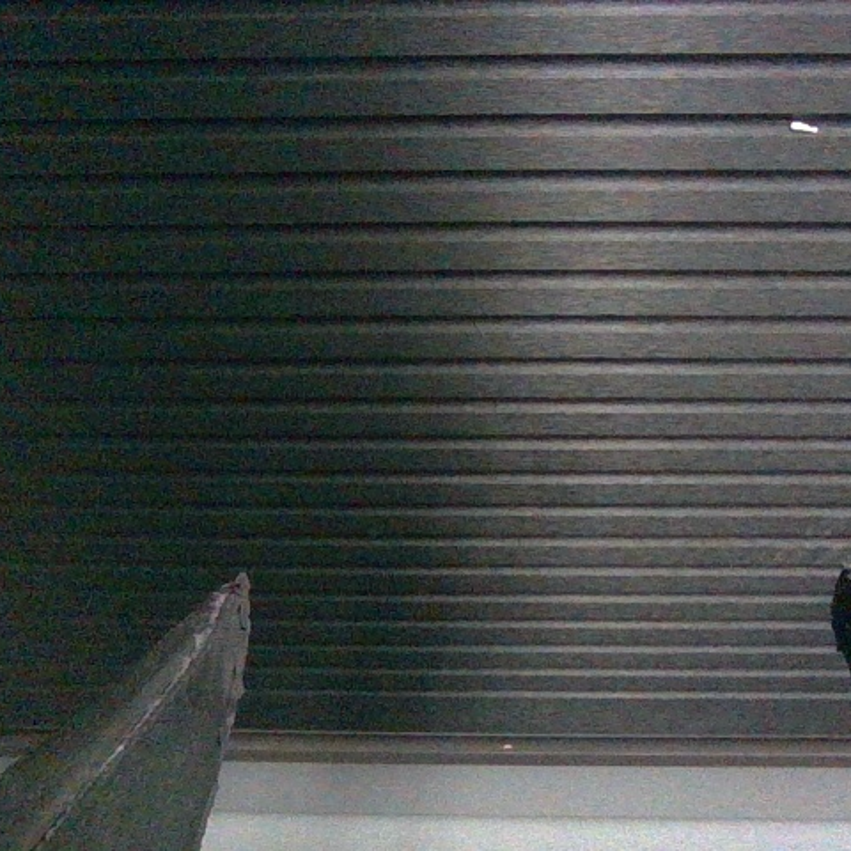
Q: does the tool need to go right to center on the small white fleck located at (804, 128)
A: Yep.
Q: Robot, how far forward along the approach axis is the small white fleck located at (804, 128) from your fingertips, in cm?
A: Around 26.2 centimeters forward.
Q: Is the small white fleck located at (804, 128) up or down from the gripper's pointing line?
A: Move up.
